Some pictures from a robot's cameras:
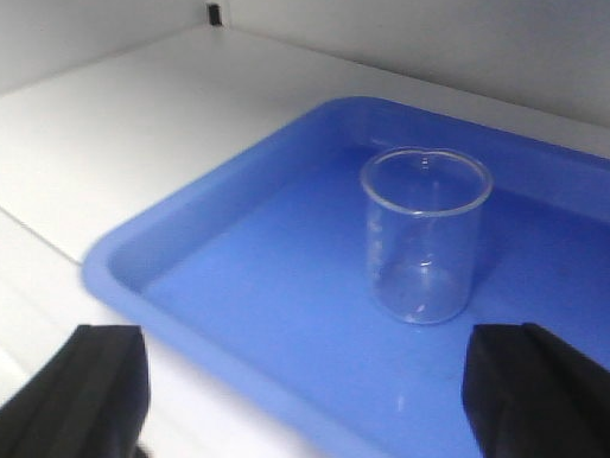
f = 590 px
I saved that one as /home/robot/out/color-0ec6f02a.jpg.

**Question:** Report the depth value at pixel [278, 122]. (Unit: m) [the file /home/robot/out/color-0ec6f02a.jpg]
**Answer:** Pixel [278, 122] appears at a camera distance of 0.474 m.

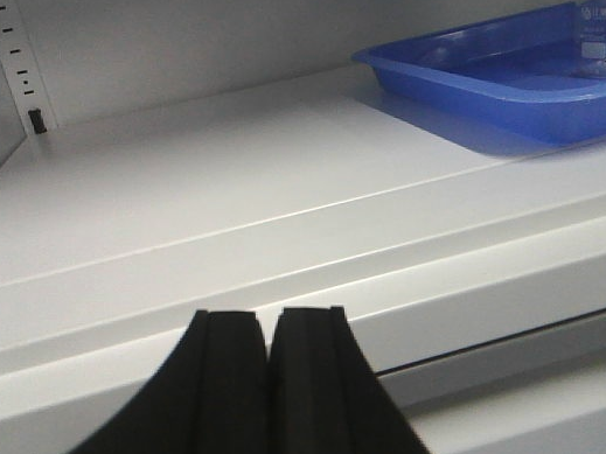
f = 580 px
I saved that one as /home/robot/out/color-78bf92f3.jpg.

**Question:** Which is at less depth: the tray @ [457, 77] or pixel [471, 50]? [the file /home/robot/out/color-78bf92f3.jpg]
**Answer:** Checking the tray @ [457, 77] against pixel [471, 50], the one with less depth is the tray @ [457, 77].

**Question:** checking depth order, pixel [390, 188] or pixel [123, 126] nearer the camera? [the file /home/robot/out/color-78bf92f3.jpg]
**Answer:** Of pixel [390, 188] and pixel [123, 126], the shallower in depth is pixel [390, 188].

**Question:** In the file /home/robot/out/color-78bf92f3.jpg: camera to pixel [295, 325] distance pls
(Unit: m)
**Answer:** Pixel [295, 325] sits 0.108 m from the camera.

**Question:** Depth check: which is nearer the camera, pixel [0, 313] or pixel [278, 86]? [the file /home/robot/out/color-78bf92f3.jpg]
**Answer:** Comparing pixel [0, 313] and pixel [278, 86], the smaller distance from the camera belongs to pixel [0, 313].

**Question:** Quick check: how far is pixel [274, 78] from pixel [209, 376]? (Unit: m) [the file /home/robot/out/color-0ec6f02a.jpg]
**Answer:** As the crow flies, pixel [274, 78] to pixel [209, 376] is 0.344 m.

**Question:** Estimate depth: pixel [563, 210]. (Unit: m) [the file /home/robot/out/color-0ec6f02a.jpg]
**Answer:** Seen from the camera, pixel [563, 210] lies at a depth of 0.365 m.

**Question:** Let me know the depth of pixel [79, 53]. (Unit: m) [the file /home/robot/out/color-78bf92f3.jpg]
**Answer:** The camera's distance to pixel [79, 53] comes out to 0.548 m.

